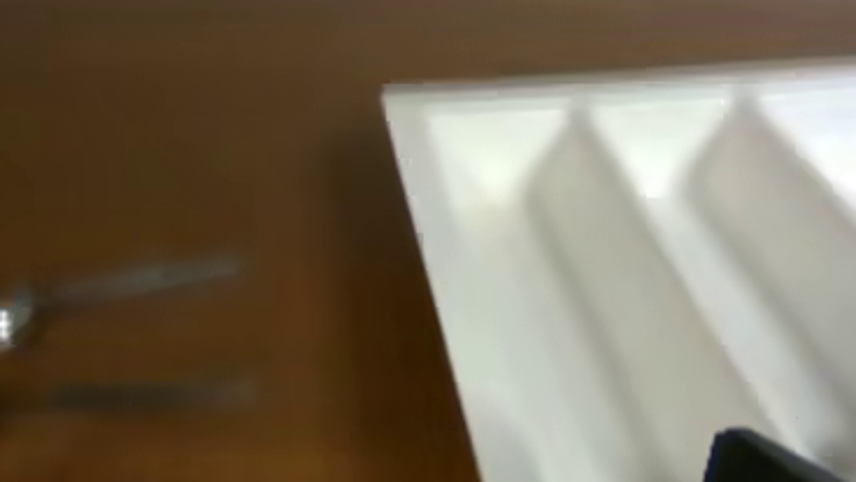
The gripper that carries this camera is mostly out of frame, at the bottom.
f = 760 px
end effector to the spoon at (1, 324) axial	18.4 cm.
the spoon at (1, 324) left-right offset from the jaws	14.3 cm left.
